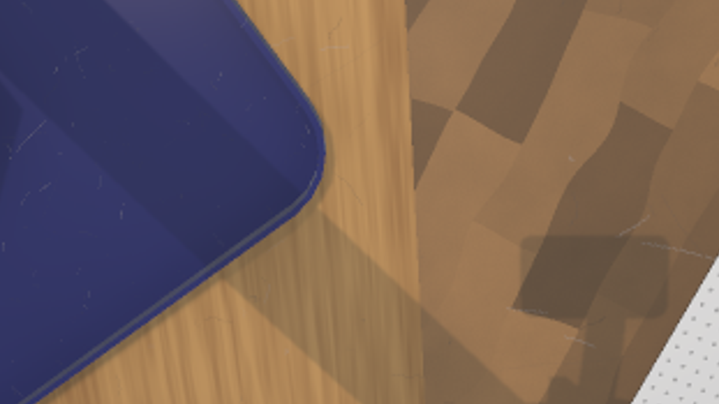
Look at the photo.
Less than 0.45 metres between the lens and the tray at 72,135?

Yes.

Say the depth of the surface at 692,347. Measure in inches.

53.9 inches.

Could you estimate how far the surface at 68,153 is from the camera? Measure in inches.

13.1 inches.

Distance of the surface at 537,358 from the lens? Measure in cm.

36.5 centimetres.

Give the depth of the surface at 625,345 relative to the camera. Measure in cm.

36.4 centimetres.

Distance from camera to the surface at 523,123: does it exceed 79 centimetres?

No.

